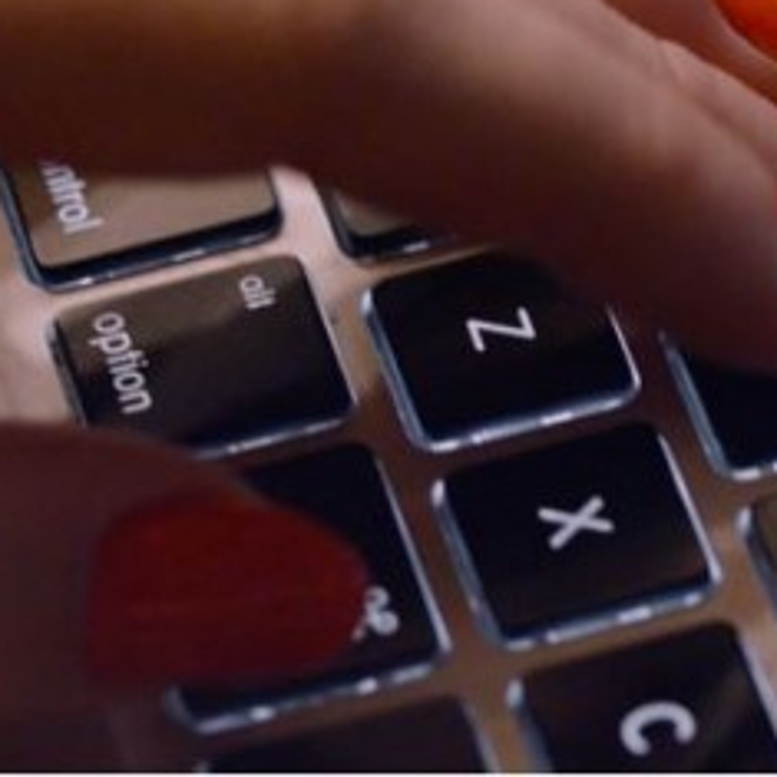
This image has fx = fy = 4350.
The longest side of the black keyboard key seen at (206,358) is approximately 1.7 centimeters.
The picture puts the black keyboard key seen at (206,358) at a depth of 27.3 centimeters.
